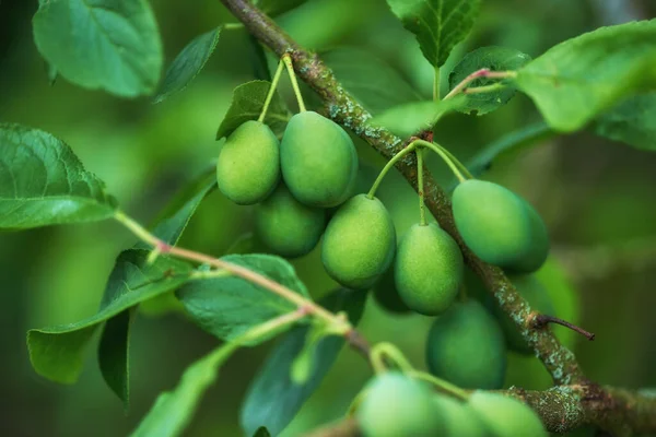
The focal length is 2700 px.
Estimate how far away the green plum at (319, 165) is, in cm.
79.6
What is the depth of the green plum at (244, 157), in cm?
80.1
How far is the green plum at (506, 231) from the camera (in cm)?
78.5
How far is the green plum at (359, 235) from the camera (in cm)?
80.0
